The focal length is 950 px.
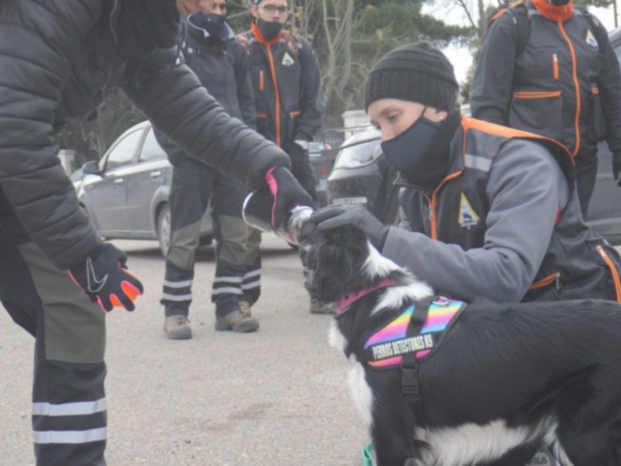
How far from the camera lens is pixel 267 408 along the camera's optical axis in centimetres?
477

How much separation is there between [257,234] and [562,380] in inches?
183

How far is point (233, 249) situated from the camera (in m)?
6.82

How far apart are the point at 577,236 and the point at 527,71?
2.59 metres

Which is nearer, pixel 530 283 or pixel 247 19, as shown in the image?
pixel 530 283

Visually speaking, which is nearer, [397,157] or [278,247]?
[397,157]

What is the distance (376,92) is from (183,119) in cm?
74

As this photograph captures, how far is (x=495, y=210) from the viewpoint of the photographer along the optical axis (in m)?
2.99

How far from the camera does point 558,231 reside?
315 centimetres

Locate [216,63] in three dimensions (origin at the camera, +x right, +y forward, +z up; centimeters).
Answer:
(-67, 671, 120)

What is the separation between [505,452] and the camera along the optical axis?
283cm

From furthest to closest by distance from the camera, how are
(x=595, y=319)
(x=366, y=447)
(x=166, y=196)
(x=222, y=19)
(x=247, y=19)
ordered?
1. (x=247, y=19)
2. (x=166, y=196)
3. (x=222, y=19)
4. (x=366, y=447)
5. (x=595, y=319)

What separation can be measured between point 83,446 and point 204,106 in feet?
4.21

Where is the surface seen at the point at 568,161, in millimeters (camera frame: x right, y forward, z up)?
(837, 3126, 233)

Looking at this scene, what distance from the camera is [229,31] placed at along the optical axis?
6608mm

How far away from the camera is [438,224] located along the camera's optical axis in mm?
3254

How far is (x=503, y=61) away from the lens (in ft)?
18.0

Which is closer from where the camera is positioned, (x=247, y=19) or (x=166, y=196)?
(x=166, y=196)

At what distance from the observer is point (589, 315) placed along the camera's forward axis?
2.66m

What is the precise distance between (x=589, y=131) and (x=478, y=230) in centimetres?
284

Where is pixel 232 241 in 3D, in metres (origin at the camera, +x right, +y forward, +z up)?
(-0.56, 6.83, -0.06)

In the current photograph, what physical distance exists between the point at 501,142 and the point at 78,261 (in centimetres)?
139

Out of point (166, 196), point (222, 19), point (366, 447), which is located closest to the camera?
point (366, 447)
